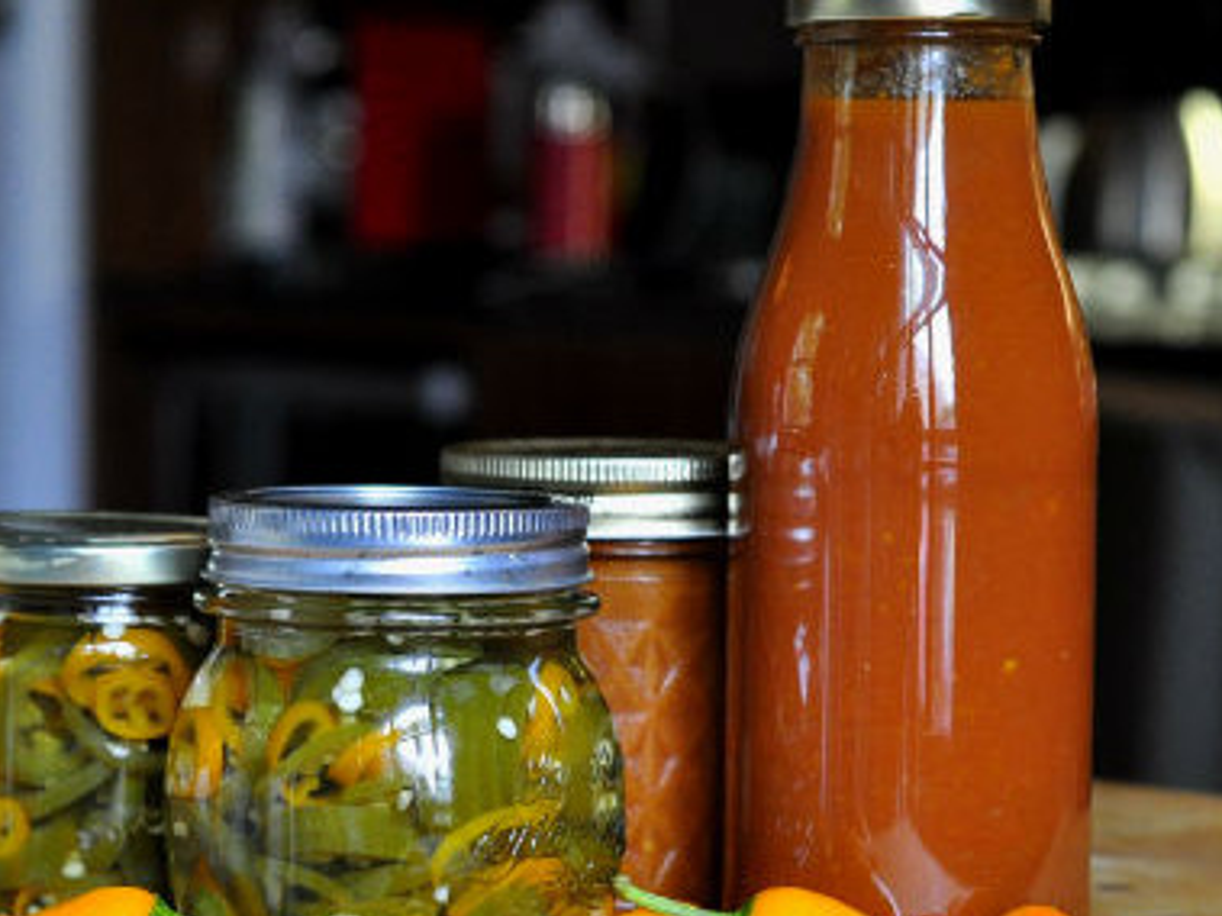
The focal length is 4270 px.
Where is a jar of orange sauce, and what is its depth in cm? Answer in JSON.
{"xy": [646, 624], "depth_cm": 102.9}
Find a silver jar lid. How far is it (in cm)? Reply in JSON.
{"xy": [398, 540], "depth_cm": 93.3}
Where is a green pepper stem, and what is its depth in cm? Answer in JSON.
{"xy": [691, 914], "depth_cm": 96.0}
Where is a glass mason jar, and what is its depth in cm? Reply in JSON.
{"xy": [394, 727], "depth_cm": 93.1}
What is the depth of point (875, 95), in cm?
100.4
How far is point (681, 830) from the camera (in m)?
1.042
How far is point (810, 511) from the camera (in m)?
0.999
